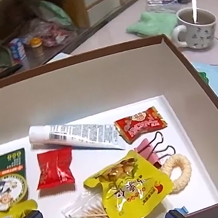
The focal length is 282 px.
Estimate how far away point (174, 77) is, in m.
0.369
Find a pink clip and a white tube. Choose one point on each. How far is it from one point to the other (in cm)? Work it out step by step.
Pink clip: at (155, 147), depth ≈ 38.3 cm
White tube: at (75, 135), depth ≈ 39.9 cm
Gap across the image ≈ 11.1 cm
Depth gap = 39.9 - 38.3 = 1.6 cm
Straight-line distance = √(gap across the image² + depth gap²) = √(11.1² + 1.6²) = 11.2 cm
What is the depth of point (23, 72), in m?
0.348
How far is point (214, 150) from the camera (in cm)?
31.5
